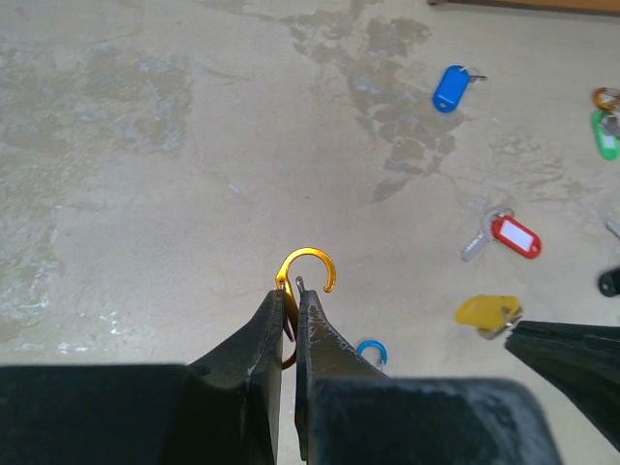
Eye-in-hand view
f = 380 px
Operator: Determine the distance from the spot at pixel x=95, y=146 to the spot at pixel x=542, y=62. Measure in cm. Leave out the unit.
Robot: 39.4
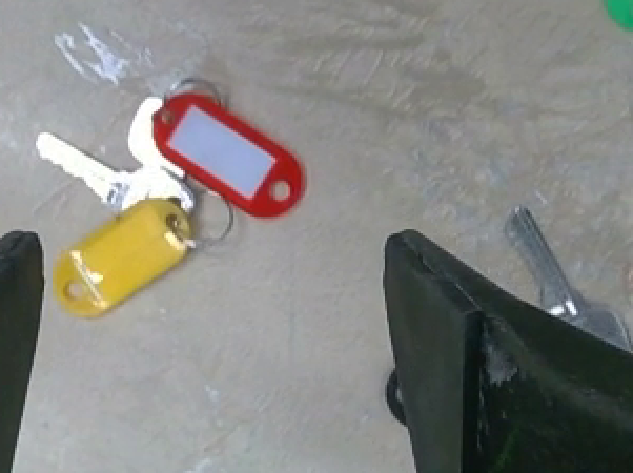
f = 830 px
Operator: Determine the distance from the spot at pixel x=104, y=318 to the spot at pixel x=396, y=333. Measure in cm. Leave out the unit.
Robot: 13.0
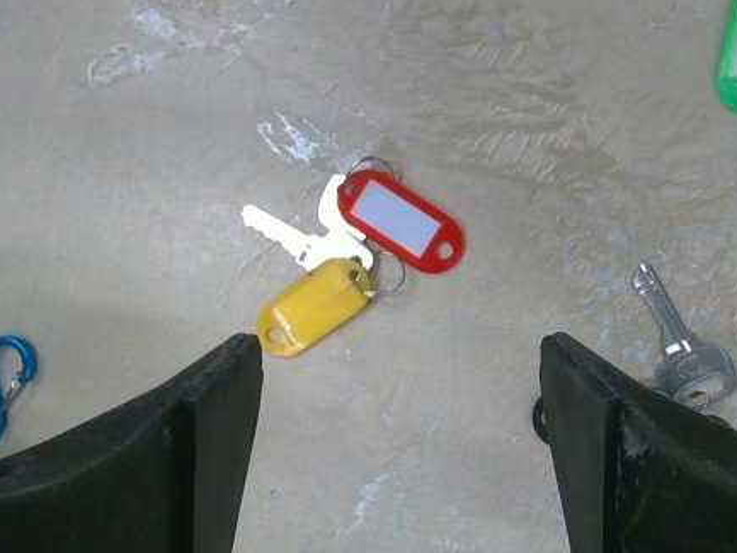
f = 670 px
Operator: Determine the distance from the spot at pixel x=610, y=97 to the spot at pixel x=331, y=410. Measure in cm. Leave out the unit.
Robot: 14.8
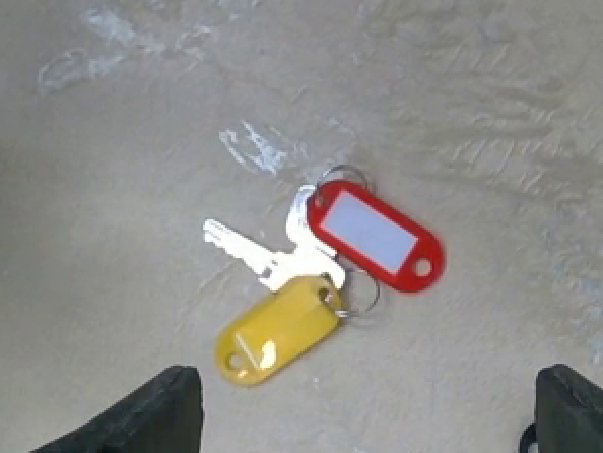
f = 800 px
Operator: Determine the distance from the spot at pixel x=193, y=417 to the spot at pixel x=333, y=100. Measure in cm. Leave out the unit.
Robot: 15.4
